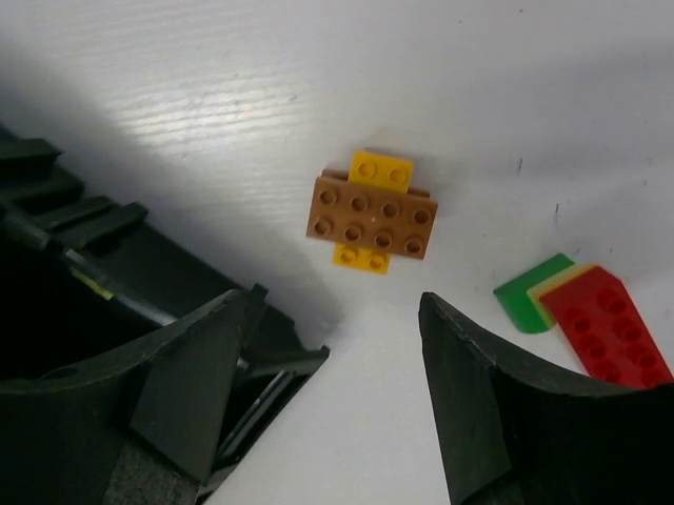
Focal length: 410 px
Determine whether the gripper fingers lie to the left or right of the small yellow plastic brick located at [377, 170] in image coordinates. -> Left.
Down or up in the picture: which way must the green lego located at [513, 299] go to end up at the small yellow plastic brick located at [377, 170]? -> Up.
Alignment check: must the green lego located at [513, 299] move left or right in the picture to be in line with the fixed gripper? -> Left.
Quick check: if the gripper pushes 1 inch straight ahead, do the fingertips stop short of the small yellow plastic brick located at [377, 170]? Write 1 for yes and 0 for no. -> 1
